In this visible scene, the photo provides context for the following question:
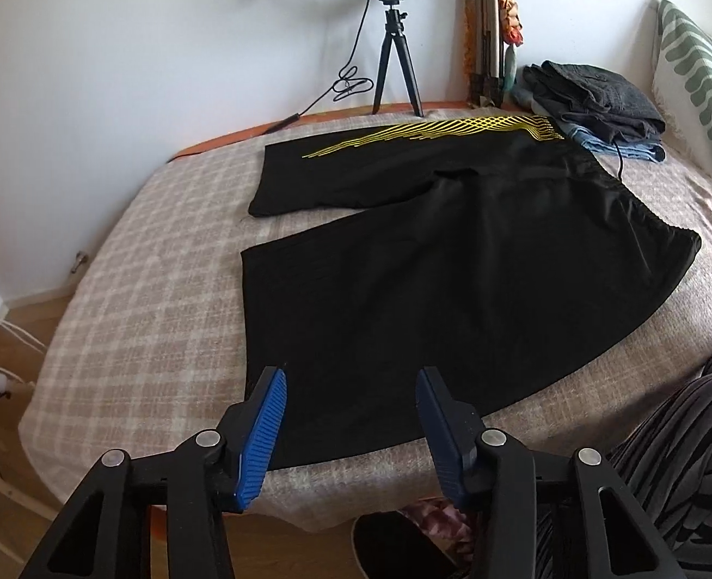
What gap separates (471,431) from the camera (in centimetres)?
7.7

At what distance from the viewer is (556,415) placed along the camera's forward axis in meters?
0.169

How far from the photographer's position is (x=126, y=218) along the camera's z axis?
0.429 metres

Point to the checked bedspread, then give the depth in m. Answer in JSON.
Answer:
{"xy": [151, 274], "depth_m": 0.313}

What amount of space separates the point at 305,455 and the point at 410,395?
7.0cm

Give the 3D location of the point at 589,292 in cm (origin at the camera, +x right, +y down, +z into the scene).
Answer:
(18.8, 0.3, 22.1)

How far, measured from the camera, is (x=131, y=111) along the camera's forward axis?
0.535 meters

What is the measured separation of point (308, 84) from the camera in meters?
0.572

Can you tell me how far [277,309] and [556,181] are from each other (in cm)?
32.7

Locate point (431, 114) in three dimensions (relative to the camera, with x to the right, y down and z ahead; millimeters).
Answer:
(136, -311, 524)

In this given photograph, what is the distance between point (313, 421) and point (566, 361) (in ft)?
0.550

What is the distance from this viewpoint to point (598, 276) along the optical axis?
0.757 feet

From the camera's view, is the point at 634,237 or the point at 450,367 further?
the point at 634,237

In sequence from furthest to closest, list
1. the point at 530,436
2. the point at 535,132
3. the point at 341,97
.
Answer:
the point at 341,97 → the point at 535,132 → the point at 530,436

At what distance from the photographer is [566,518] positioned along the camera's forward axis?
0.171 feet

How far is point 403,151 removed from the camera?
0.410 meters

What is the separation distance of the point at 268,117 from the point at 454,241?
54.1 centimetres
